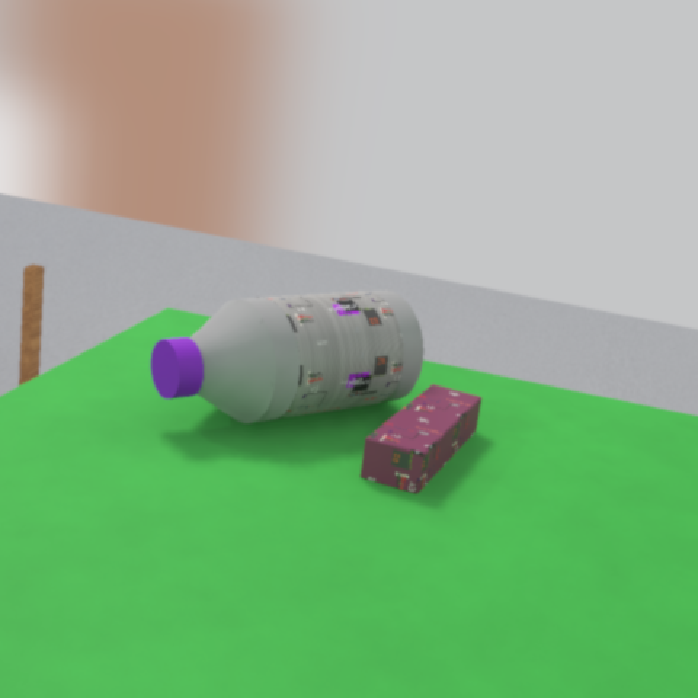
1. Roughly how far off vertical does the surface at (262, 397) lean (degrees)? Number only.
16
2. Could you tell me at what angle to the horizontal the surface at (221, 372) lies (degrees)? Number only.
85
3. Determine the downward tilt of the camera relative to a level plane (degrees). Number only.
18
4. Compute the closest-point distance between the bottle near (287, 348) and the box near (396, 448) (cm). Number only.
0.8
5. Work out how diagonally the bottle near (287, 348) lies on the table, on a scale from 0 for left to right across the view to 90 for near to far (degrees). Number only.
37
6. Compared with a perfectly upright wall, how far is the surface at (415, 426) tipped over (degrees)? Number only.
90
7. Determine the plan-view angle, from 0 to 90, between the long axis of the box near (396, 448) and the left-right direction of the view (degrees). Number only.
66
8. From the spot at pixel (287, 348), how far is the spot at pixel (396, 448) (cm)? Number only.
7.9
